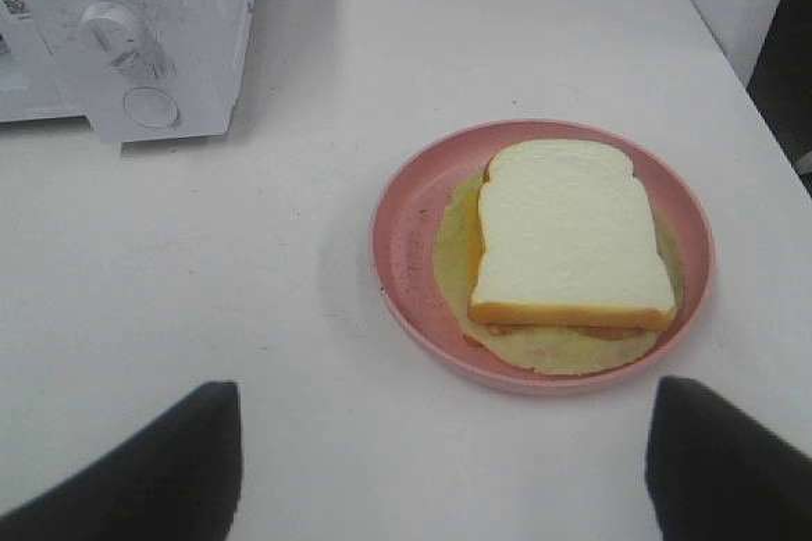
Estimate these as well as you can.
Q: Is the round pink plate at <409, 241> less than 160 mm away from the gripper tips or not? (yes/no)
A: No
